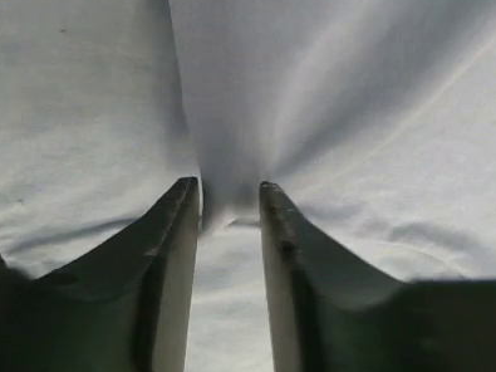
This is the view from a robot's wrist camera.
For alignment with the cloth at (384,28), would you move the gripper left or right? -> right
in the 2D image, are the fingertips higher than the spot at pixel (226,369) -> yes
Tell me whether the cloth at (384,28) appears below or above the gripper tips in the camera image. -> above
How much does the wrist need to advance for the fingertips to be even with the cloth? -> 5.1cm
